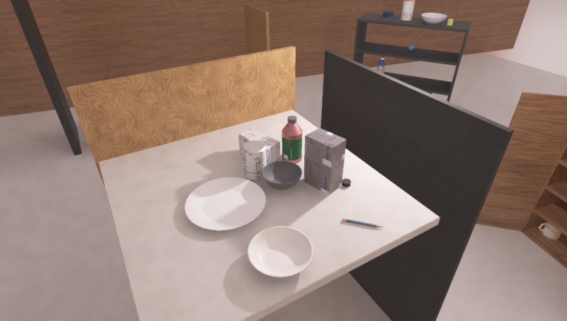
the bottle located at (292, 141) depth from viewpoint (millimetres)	1143
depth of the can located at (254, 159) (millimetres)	1067
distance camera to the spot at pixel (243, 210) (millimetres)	999
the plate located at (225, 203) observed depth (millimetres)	1023
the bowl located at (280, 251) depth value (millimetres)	872
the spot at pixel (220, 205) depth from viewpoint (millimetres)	1016
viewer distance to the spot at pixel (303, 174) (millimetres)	1097
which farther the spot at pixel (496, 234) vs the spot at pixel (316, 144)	spot at pixel (496, 234)
